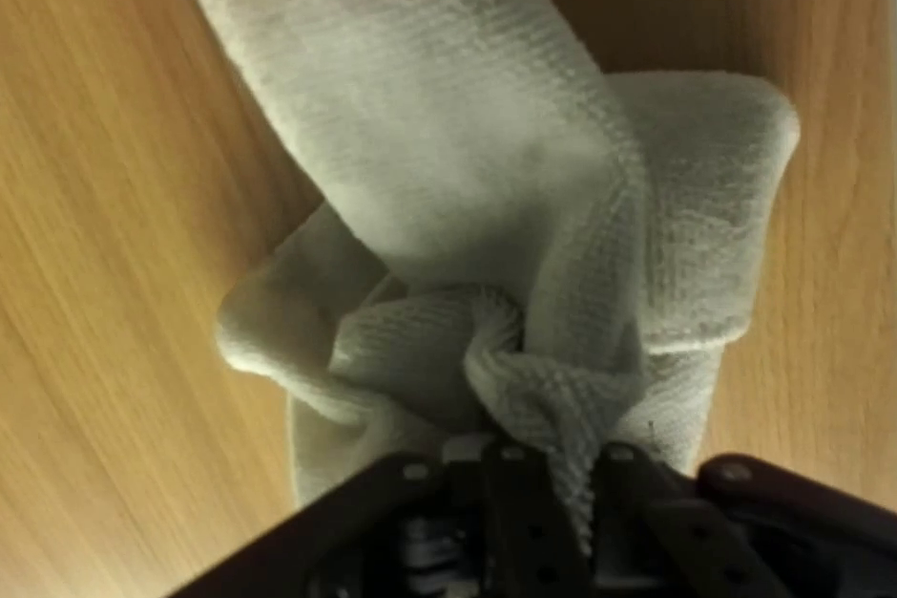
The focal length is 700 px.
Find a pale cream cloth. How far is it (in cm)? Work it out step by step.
Pixel: (475, 168)
Opposite edges: (271, 262), (761, 262)
Apparent span = 761 - 271 = 490 px
Real span: about 11.5 cm
Depth = focal length * real span / apparent span = 700 * 11.5 / 490 = 16.4 cm
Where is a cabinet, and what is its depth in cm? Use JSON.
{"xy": [17, 350], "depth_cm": 21.6}
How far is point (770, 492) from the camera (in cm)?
11.3
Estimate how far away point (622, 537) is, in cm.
11.0
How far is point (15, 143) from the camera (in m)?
0.185
